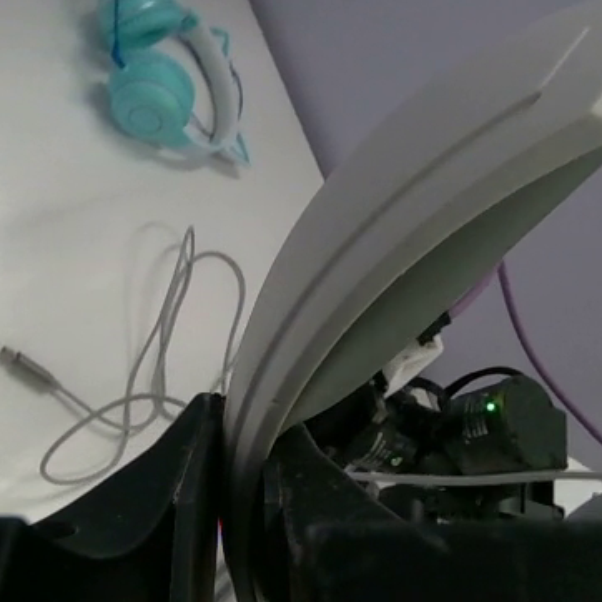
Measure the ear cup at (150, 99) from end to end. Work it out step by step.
True size ≈ 8.4 cm
Edges: (145, 140), (156, 51)
Apparent size = √((156 − 145)² + (140 − 51)²) = 90 px
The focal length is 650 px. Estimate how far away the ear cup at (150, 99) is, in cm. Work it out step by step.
Distance = focal length × true size ÷ apparent size = 650 × 8.4 ÷ 90 = 60.7 cm
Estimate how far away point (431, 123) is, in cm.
9.3
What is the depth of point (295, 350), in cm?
9.7
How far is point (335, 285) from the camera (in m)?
0.093
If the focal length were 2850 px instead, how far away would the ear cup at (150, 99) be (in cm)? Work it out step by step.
Distance = focal length × true size ÷ apparent size = 2850 × 8.4 ÷ 90 = 266.0 cm
